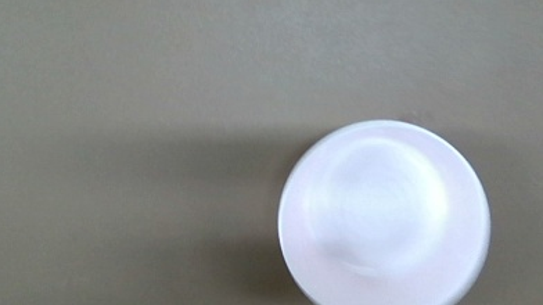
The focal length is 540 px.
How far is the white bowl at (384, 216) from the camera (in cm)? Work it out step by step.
Actual span ≈ 12.6 cm
Edge pixels: (279, 225), (489, 225)
Apparent span = 489 - 279 = 210 px
Depth = focal length · actual span / apparent span = 540 · 12.6 / 210 = 32.4 cm
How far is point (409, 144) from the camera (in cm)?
33.9
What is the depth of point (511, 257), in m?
0.35
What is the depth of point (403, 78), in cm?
33.8
